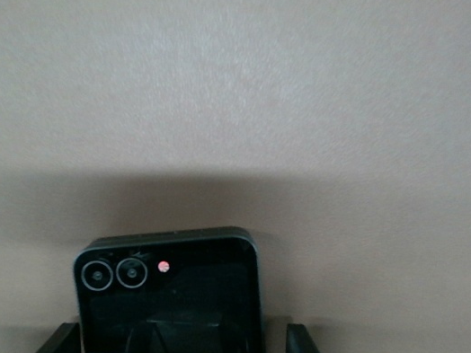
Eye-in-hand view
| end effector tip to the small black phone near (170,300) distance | 0.044 meters |
